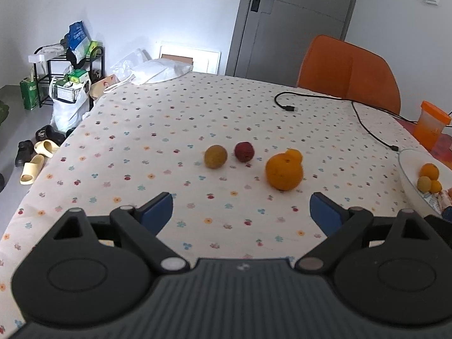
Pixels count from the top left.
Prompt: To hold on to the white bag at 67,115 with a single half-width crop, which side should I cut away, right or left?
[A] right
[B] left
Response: A

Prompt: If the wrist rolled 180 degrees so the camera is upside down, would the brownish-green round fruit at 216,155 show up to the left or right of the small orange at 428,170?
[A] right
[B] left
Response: A

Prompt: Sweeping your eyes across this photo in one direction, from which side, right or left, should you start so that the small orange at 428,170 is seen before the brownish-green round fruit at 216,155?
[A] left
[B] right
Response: B

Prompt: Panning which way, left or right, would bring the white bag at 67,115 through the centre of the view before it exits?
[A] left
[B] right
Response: A

